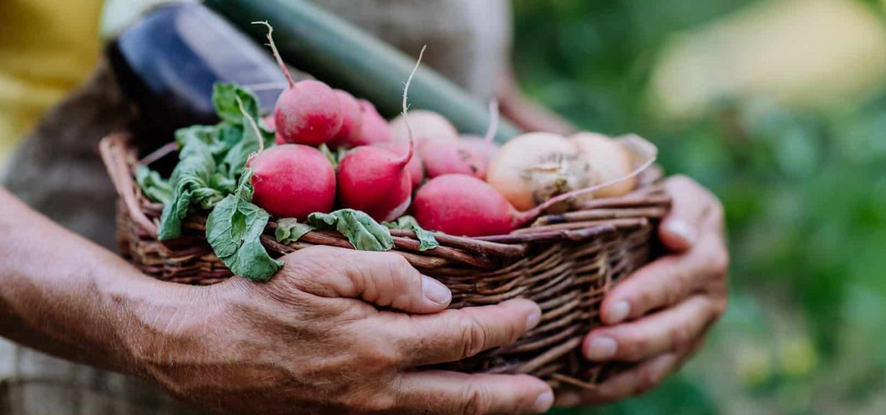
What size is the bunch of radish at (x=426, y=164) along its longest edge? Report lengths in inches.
6.7
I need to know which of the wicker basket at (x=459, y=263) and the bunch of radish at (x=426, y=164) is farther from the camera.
bunch of radish
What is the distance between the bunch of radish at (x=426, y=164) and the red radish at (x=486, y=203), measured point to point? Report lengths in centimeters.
5.4
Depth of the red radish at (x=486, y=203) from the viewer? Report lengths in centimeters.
42.6
